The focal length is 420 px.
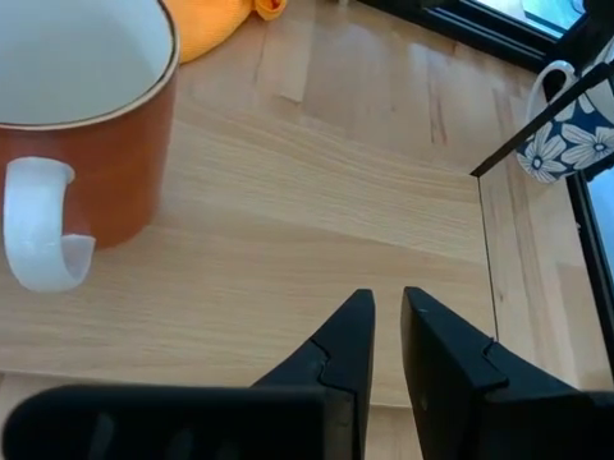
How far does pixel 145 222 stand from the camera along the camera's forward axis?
0.823 feet

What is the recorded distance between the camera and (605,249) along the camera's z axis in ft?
1.418

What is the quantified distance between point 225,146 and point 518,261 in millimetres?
295

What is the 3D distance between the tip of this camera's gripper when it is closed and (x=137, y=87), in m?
0.136

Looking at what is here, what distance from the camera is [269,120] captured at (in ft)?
1.050

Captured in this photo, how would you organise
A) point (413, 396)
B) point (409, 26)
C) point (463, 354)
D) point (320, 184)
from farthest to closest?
point (409, 26)
point (320, 184)
point (413, 396)
point (463, 354)

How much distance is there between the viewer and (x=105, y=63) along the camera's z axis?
18.7cm

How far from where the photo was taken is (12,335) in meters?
0.215

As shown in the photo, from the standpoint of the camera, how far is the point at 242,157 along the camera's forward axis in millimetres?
298

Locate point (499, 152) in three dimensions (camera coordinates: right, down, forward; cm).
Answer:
(15.9, -6.4, 32.7)

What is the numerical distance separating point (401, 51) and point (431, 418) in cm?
48.6

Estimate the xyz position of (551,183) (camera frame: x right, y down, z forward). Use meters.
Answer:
(0.290, -0.056, 0.462)

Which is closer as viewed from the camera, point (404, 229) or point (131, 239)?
point (131, 239)

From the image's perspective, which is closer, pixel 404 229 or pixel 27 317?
pixel 27 317

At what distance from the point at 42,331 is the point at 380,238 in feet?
0.681

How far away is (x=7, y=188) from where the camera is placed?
5.60 inches

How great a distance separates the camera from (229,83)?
384 millimetres

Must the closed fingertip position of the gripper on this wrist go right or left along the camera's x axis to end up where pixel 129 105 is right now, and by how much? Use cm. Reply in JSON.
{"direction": "left", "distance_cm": 8.2}

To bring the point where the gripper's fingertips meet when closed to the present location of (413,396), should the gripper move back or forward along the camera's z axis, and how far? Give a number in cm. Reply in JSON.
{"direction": "back", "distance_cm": 1.9}

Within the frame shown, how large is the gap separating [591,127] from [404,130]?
18.0cm

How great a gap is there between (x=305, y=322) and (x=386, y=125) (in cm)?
24.6

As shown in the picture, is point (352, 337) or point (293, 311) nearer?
point (352, 337)

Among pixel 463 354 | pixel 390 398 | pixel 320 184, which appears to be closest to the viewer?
pixel 463 354

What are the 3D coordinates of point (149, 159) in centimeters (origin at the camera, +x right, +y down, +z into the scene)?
(-6.8, -3.1, 18.9)

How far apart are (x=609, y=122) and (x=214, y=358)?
398mm

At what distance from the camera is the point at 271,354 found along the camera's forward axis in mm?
243

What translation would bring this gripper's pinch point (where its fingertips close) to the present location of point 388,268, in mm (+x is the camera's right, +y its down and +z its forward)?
(36, 8, 183)
